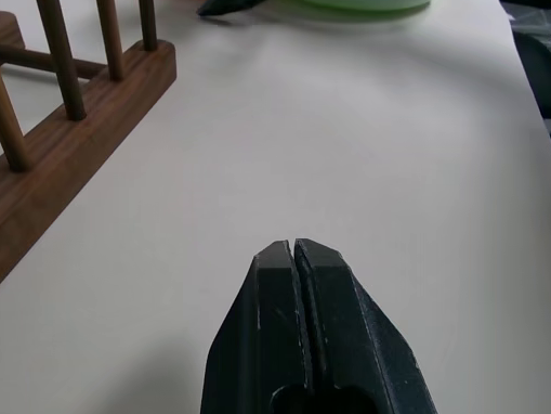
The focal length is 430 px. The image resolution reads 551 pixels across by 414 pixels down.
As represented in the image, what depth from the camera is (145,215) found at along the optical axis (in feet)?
0.57

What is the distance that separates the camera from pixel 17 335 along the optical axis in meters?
0.13

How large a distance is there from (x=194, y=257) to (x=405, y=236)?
0.284ft

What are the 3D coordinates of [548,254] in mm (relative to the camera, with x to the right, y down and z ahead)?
(114, 20, 182)

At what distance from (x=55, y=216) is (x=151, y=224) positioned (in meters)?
0.04

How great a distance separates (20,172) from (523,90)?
0.986 feet

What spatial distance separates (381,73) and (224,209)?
165mm

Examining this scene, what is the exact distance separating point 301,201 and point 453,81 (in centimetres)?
16.6

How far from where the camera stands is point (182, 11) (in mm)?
321

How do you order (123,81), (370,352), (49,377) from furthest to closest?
(123,81) > (49,377) > (370,352)

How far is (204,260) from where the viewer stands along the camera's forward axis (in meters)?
0.16

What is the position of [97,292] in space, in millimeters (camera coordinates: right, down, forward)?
(-61, 29, 144)

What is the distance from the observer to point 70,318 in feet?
0.44

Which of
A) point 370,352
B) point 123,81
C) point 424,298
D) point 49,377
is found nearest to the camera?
point 370,352

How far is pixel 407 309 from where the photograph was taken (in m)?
0.15

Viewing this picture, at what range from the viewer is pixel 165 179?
189 millimetres

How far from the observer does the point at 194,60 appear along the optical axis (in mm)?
271

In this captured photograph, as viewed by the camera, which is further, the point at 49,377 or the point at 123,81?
the point at 123,81

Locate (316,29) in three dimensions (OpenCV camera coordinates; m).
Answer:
(0.030, -0.132, 0.323)

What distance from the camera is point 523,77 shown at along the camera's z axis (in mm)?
306

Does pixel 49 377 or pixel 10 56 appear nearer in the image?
pixel 49 377

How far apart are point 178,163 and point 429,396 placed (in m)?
0.16

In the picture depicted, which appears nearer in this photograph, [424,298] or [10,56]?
[424,298]
